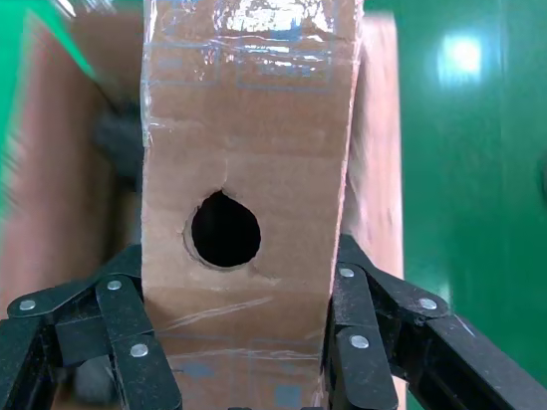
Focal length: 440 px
The spot at pixel x=482, y=188 is how far from the camera? -> 56.5 cm.
what depth is the spot at pixel x=449, y=280 at -> 55.8 cm.
how far away is the spot at pixel x=513, y=72 from the camera in this shot -> 57.3 cm.
Looking at this photo, what's the depth of the spot at pixel x=514, y=89? -> 57.3 cm.
Tell me the distance from the camera to the spot at pixel x=471, y=117. -> 56.4 cm.
